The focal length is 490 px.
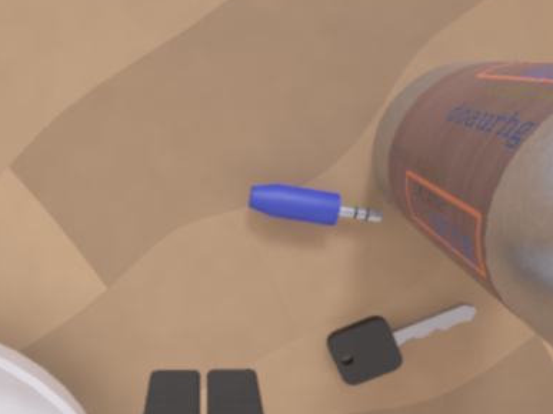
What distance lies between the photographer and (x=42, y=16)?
12.8 cm

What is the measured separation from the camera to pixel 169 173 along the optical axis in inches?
5.69

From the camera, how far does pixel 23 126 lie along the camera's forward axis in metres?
0.136

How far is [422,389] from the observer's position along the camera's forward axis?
0.580 feet

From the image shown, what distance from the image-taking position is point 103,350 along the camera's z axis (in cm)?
15.9

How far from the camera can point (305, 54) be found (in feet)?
0.458

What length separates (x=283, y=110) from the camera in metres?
0.143

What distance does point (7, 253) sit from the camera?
0.478 ft
